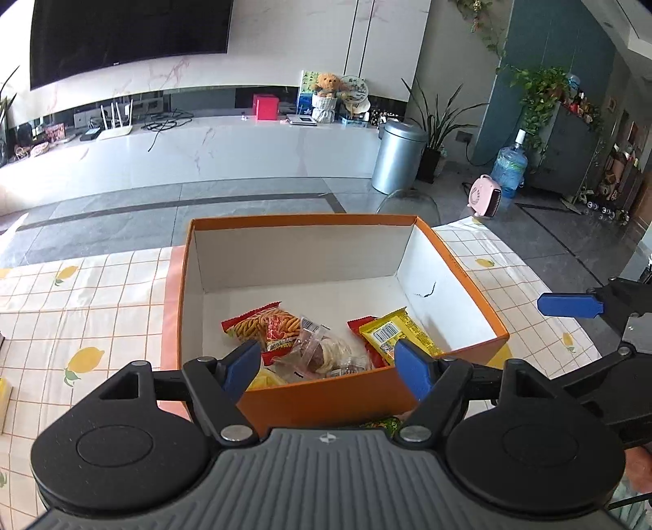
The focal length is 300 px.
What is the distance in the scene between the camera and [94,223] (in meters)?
1.109

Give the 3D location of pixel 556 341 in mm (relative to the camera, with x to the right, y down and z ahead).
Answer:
(406, 123, 414)

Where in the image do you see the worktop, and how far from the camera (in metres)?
(82, 318), 0.307 metres

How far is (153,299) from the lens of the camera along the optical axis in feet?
1.179

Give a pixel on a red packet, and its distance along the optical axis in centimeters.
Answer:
(261,322), 30.7 centimeters

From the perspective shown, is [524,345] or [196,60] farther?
[196,60]

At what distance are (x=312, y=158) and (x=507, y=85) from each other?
1.760m

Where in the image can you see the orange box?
(326, 398)

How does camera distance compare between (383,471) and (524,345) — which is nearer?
(383,471)

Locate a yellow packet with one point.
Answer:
[401,332]

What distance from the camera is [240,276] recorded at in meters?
0.387

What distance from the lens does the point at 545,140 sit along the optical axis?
191.0cm

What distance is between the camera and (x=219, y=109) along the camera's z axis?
151.7 cm

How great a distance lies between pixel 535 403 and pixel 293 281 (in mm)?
372

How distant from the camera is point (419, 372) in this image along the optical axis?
0.348 ft

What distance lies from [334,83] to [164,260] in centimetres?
152.5

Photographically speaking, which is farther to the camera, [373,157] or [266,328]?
[373,157]

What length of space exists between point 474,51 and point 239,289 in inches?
91.19

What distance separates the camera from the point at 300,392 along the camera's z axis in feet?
0.646

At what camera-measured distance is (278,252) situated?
0.378 metres

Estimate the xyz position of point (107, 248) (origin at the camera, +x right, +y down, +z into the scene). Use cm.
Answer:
(-91.1, -9.7, 101.1)
